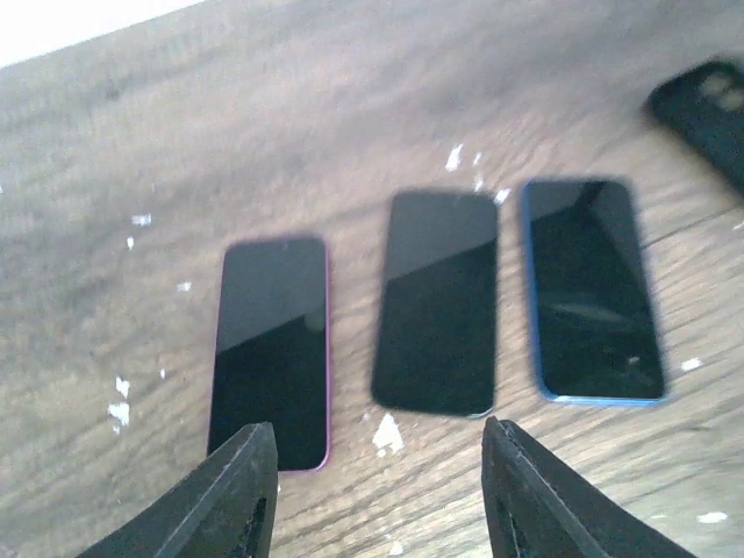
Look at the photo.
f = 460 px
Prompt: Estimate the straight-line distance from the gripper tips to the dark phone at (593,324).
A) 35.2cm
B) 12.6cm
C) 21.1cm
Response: C

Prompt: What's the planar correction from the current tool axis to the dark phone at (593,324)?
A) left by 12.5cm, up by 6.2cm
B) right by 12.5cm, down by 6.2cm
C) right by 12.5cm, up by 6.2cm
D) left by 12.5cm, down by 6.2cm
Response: B

